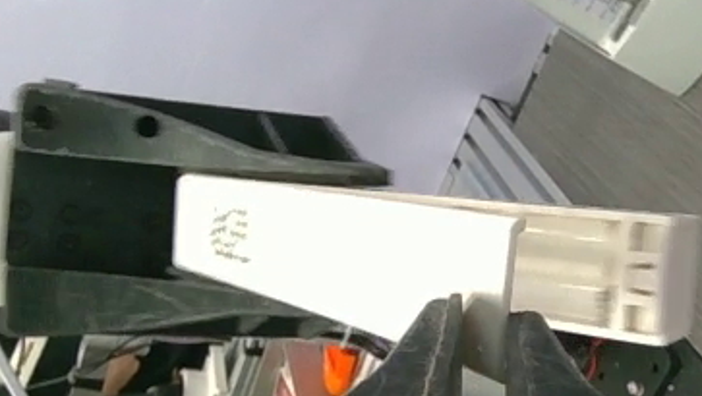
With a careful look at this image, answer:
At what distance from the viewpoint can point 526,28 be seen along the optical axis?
0.822 metres

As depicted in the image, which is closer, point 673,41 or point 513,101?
point 673,41

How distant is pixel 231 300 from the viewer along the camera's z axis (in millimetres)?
259

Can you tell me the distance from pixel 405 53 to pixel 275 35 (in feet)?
0.402

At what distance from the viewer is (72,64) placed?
2.524 ft

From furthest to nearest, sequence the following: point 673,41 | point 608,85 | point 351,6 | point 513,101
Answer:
point 513,101, point 351,6, point 608,85, point 673,41

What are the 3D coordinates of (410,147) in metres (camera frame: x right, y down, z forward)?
(0.065, -0.052, 0.871)

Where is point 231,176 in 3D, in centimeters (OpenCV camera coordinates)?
(-3.5, -0.6, 26.3)

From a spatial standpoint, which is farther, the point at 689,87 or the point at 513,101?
the point at 513,101

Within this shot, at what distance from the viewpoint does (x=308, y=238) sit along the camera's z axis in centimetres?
21.1

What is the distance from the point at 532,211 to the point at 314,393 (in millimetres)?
921

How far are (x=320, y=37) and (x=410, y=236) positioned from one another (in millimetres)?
636

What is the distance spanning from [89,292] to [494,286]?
0.532 feet

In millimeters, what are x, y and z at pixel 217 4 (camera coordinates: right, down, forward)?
(-111, -167, 760)

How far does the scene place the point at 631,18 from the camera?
52.5 cm

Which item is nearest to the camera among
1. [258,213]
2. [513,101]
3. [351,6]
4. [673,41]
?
[258,213]

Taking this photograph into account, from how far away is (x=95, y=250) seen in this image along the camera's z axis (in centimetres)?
29.1

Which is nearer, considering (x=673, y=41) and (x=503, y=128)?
(x=673, y=41)

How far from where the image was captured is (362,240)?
19.2 cm

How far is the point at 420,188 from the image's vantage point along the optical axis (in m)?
0.901

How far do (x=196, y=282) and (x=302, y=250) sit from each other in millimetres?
63

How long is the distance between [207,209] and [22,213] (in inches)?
2.72

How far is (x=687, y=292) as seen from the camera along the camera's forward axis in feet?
0.579
